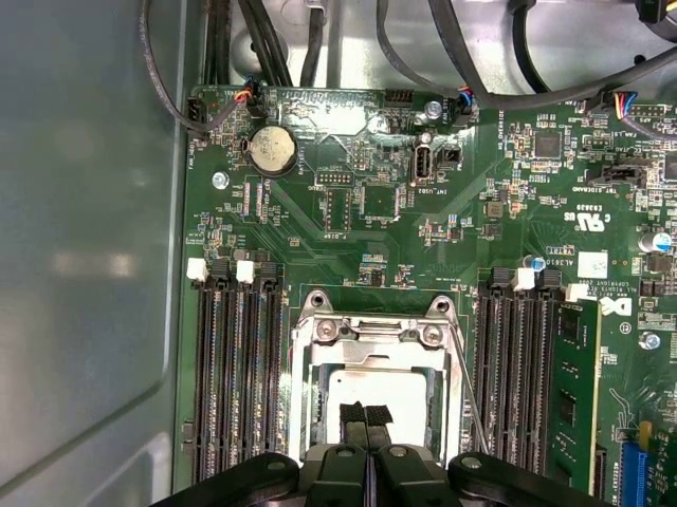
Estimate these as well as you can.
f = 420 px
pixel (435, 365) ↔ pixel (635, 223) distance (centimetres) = 11.0
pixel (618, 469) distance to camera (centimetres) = 18.5
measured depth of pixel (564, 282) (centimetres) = 18.5
